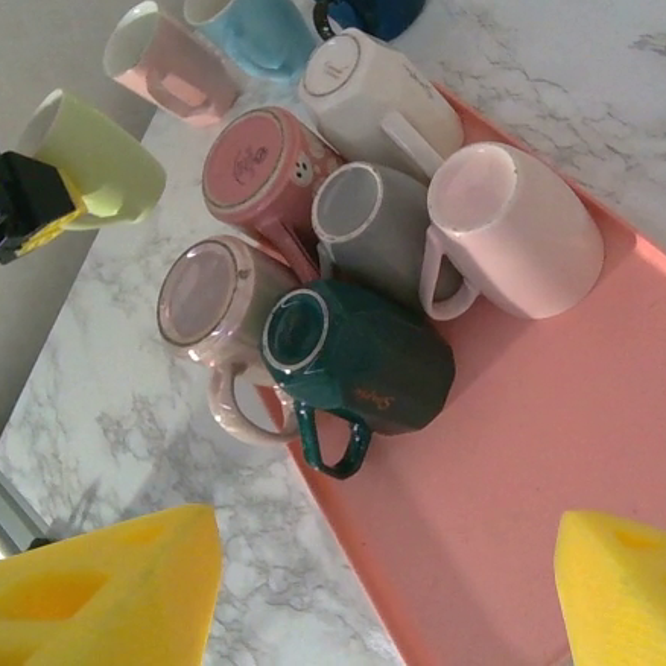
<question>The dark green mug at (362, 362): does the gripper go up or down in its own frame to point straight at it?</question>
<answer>down</answer>
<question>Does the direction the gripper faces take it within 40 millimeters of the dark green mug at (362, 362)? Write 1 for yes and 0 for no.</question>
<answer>0</answer>
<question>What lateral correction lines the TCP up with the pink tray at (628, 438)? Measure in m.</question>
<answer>0.130 meters to the right</answer>
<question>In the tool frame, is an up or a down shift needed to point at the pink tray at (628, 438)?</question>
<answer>down</answer>
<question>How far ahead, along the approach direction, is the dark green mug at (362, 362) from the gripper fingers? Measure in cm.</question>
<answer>roughly 21.4 centimeters</answer>
